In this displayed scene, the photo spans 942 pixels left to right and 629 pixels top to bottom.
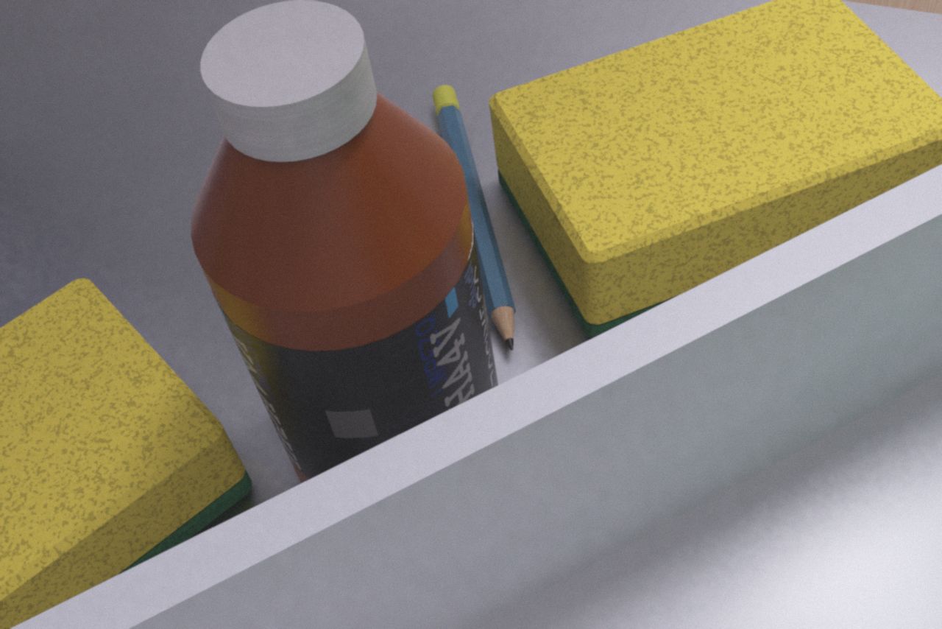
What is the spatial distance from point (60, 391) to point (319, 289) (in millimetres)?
107

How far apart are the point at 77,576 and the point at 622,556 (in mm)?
130

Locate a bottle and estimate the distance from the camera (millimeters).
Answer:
(335,239), 207 millimeters

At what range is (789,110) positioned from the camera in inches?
12.09

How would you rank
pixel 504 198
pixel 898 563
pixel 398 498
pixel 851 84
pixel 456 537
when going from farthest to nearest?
pixel 504 198, pixel 851 84, pixel 898 563, pixel 456 537, pixel 398 498

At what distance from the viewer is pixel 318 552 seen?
202mm

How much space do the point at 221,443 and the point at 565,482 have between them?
0.091 metres

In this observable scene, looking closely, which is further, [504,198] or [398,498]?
[504,198]

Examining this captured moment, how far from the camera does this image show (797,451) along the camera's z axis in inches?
10.93

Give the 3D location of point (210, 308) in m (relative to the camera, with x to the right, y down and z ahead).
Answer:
(-0.079, -0.002, 0.333)

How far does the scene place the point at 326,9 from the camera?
0.672 feet

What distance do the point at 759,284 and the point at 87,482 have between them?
0.162 meters

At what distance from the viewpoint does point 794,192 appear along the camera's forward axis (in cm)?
29.1

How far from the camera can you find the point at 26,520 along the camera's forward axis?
0.847 ft

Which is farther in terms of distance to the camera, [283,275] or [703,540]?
[703,540]

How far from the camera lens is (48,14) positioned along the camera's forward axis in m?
0.439

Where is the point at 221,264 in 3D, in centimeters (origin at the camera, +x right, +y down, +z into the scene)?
(-4.9, -1.0, 21.6)

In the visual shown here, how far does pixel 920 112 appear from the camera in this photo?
301mm
